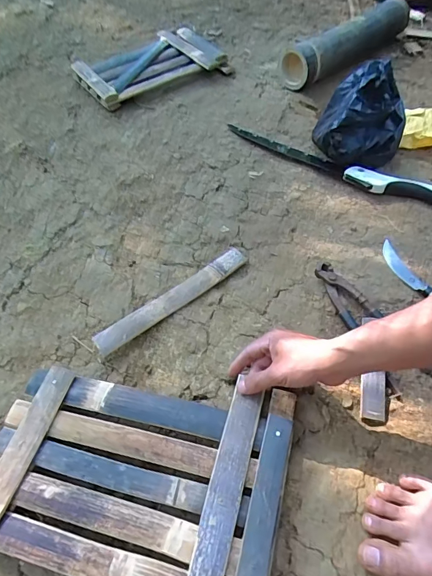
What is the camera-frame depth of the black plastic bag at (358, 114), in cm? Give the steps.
Opposite edges: (372, 59), (372, 169)
Actual size across the view ≈ 20.5 cm
Size in the image = 169 - 59 = 110 px
Focal length ≈ 400 px
Distance from the camera = focal length × actual size / size in the image = 400 × 20.5 / 110 = 74.5 cm
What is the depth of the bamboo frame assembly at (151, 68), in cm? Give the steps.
Opposite edges: (83, 88), (217, 45)
Actual size across the view ≈ 36.6 cm
Size in the image = √((217 - 83)² + (88 - 45)²) = 141 px
Distance from the camera = focal length × actual size / size in the image = 400 × 36.6 / 141 = 103.8 cm
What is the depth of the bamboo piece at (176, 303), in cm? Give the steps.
Opposite edges: (95, 348), (244, 253)
Actual size across the view ≈ 27.6 cm
Size in the image = √((244 - 95)² + (348 - 253)²) = 177 px
Distance from the camera = focal length × actual size / size in the image = 400 × 27.6 / 177 = 62.4 cm
